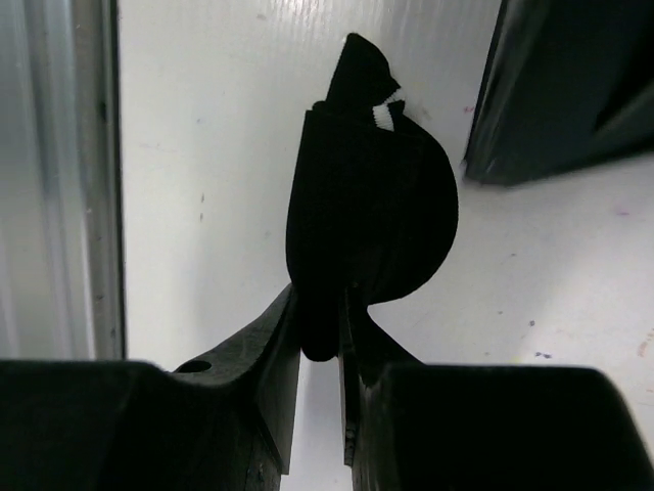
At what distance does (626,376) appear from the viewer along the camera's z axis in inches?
6.32

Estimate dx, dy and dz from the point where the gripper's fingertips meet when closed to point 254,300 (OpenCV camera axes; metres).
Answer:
(-0.029, 0.006, 0.021)

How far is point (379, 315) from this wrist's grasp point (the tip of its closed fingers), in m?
0.031

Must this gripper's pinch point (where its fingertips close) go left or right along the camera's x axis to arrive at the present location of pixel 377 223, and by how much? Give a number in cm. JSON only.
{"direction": "right", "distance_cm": 1.9}

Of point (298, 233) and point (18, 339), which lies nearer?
point (298, 233)

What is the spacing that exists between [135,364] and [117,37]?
14.7 cm

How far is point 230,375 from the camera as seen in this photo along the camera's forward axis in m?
0.068

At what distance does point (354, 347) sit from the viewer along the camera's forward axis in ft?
0.289

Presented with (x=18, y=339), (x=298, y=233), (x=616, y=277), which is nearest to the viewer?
(x=298, y=233)

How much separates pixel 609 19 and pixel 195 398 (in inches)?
3.13

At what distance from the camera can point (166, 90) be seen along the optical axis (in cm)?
14.4

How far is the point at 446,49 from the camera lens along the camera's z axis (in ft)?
0.420

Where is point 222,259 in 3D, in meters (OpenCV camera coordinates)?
(-0.047, 0.007, 0.166)

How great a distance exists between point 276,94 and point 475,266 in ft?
0.316

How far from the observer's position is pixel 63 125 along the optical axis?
15.3 centimetres

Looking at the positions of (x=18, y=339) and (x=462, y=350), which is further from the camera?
(x=18, y=339)

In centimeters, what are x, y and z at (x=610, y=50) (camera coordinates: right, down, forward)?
(4.5, -3.2, 6.5)

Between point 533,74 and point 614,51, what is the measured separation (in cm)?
1.2

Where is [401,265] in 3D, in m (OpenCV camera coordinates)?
(0.024, 0.008, 0.146)

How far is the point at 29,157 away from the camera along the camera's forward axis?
15.9cm

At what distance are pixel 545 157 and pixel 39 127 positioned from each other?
0.176 meters

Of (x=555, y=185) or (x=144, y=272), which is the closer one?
(x=555, y=185)

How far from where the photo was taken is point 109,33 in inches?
5.52

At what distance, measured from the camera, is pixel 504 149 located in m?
0.093

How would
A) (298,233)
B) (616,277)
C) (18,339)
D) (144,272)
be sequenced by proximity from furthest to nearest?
(18,339) > (144,272) > (616,277) > (298,233)

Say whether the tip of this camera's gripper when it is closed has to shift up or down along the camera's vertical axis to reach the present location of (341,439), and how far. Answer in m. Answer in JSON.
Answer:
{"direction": "down", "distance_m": 0.075}

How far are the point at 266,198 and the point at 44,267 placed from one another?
0.109 m
